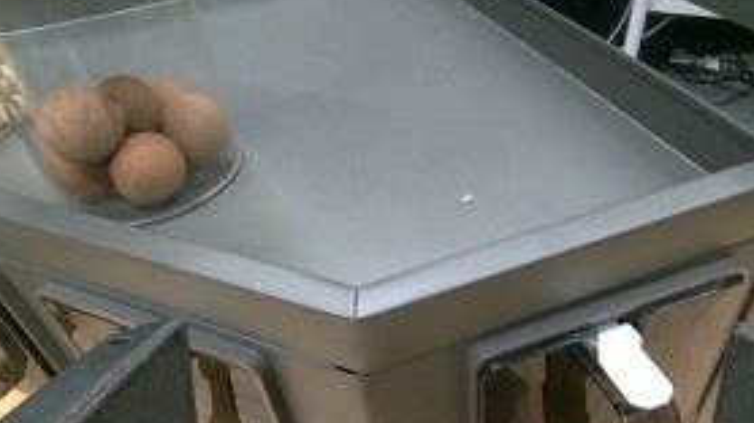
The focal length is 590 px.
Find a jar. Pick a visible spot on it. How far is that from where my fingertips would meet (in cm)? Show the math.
Where the fingertips would meet: pixel (446, 337), depth ≈ 11.2 cm
Jar: pixel (104, 77), depth ≈ 15.9 cm
Forward = object depth − fingertip depth = 15.9 − 11.2 = 4.7 cm
Right of the fingertips ≈ -8.9 cm
Down from the fingertips ≈ -6.8 cm
Total distance = √(forward² + right² + down²) = √(4.7² + (-8.9)² + (-6.8)²) = 12.1 cm
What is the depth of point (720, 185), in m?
0.147
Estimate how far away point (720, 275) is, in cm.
15.9
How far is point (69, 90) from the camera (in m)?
0.158
